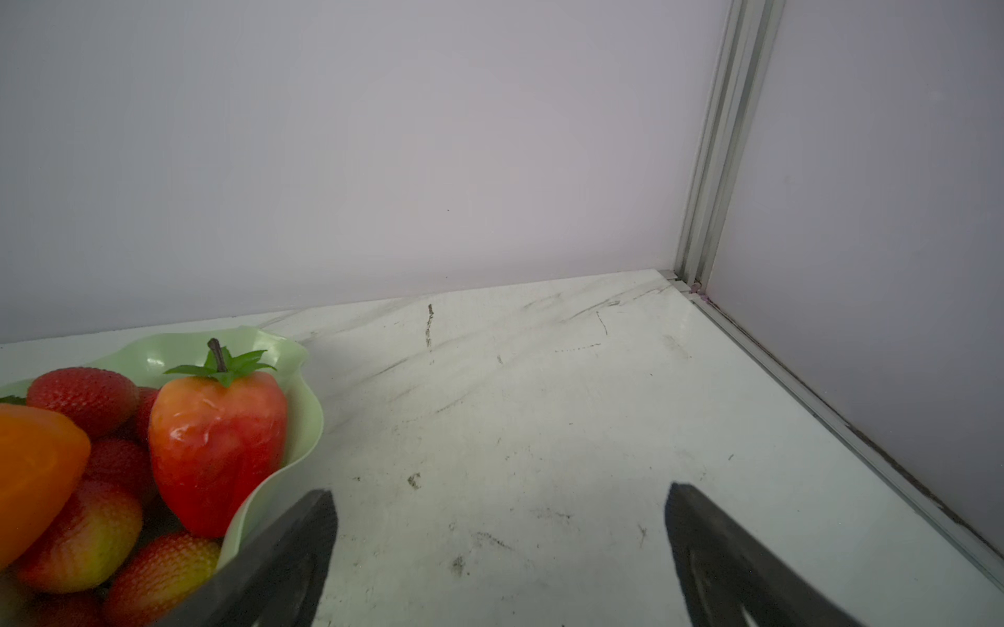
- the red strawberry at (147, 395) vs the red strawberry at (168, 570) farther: The red strawberry at (147, 395).
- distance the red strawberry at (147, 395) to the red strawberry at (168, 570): 9.2 cm.
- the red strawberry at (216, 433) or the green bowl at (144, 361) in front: The red strawberry.
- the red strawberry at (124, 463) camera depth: 17.5 cm.
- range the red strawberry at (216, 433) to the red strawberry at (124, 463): 6.0 cm.
